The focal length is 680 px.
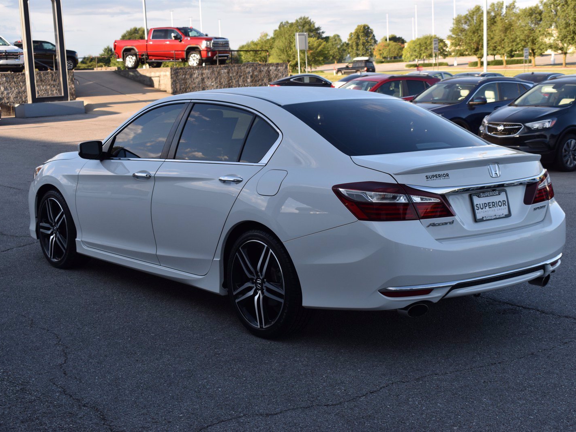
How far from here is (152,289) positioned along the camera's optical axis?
19.1ft

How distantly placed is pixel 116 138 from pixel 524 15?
73.6m

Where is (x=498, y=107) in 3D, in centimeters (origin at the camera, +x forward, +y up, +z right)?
(1640, 262, 506)

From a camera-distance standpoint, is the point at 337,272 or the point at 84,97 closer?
the point at 337,272

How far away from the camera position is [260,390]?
375cm

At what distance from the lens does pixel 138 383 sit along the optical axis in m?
3.87

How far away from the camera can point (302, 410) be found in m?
3.50

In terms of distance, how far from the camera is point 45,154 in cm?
1657

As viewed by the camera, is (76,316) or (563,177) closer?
(76,316)

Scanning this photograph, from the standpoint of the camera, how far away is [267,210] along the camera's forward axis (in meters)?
4.23

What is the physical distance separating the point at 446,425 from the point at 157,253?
269 cm

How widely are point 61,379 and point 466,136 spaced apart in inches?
122

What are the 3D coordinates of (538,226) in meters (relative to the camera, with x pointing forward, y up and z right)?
(4.29, -0.07, 1.57)

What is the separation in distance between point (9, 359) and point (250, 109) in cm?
225

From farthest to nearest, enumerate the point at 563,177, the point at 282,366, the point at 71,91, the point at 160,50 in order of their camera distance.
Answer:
the point at 160,50 → the point at 71,91 → the point at 563,177 → the point at 282,366

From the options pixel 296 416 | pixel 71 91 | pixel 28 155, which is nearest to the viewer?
pixel 296 416

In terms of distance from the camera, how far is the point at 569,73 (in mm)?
45941

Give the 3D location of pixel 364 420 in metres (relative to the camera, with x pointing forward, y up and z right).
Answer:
(3.37, -1.01, 0.38)

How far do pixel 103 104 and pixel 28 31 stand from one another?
6078mm

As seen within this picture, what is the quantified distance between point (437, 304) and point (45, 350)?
2.84 metres

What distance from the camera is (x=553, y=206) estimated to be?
4545 mm

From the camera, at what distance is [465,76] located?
1839cm

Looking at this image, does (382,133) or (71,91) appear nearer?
(382,133)
